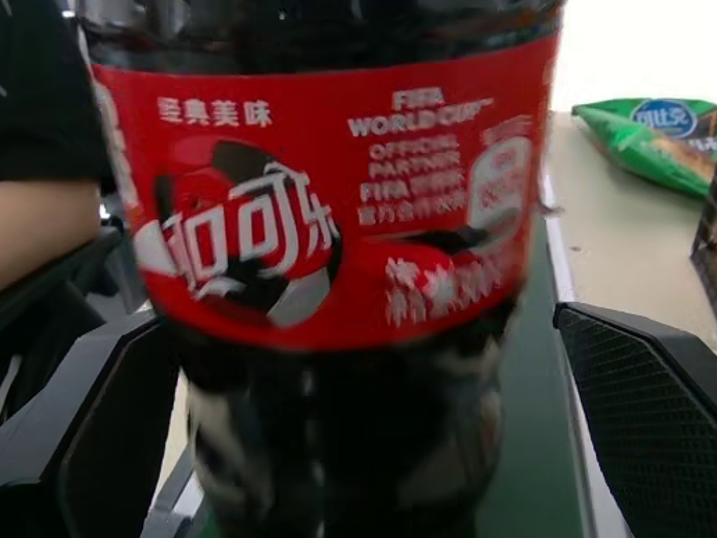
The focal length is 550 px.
Q1. ok so the spot at pixel [653, 114] and the spot at pixel [678, 533], which one is further away from the camera in this shot
A1. spot at pixel [653, 114]

Q2. how far apart the spot at pixel [149, 476] and the spot at pixel [409, 213]
Measure in inches. Number only.
A2. 2

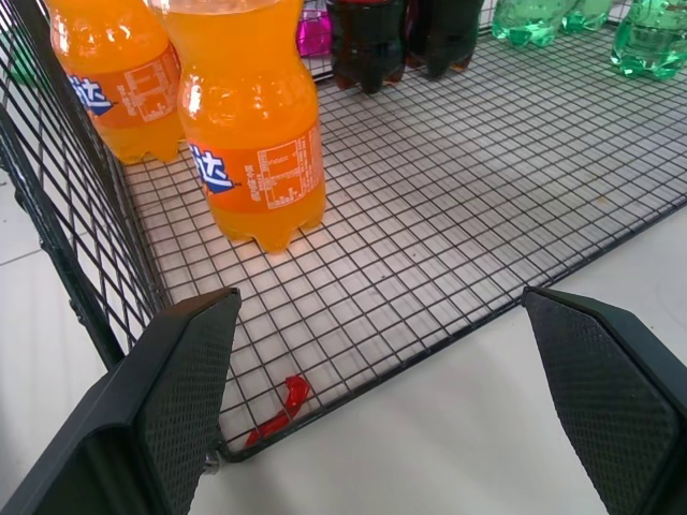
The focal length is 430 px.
Q3. ok so the spot at pixel [352, 137] and the spot at pixel [456, 466], which one is further away from the camera in this shot
A3. spot at pixel [352, 137]

Q4. how far apart the spot at pixel [307, 471] and the spot at pixel [34, 194]
Measure in inches. Number only.
A4. 5

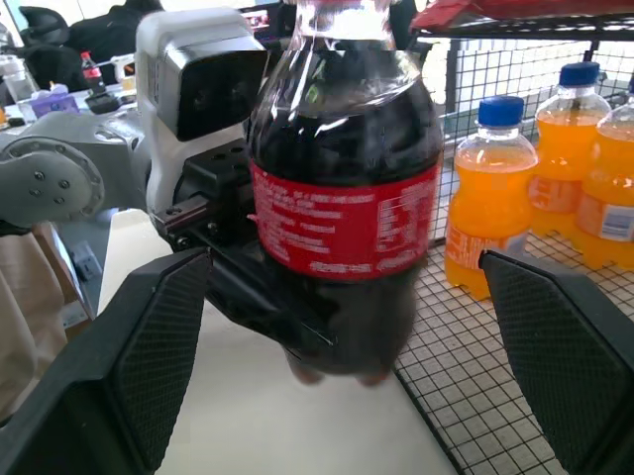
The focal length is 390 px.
Q5. ok so the spot at pixel [388, 406] and the spot at pixel [468, 215], which one is further away from the camera in this shot
A5. spot at pixel [468, 215]

Q6. how far apart the spot at pixel [314, 21] and the spot at pixel [488, 346]
Measure in inches. Number only.
A6. 10

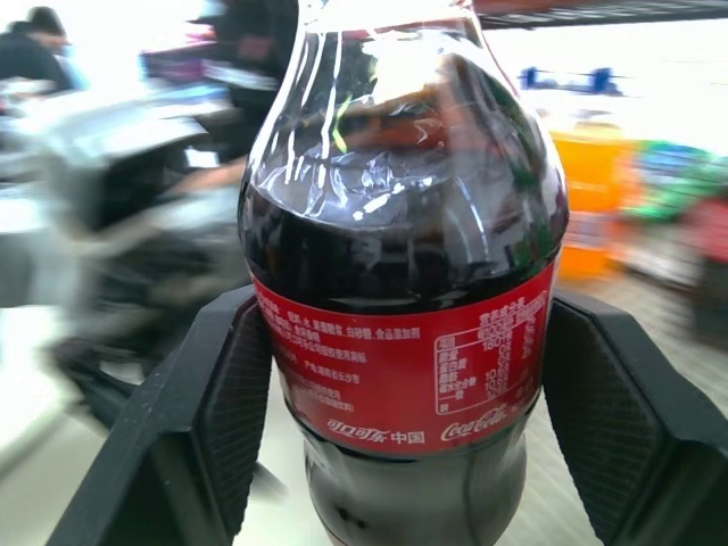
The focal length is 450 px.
Q7. ok so the spot at pixel [148, 218] and the spot at pixel [694, 344], which one is further away from the camera in this shot
A7. spot at pixel [694, 344]

Q8. how far apart the spot at pixel [329, 270] and the spot at pixel [24, 245]
Measure in inches. Number only.
A8. 8

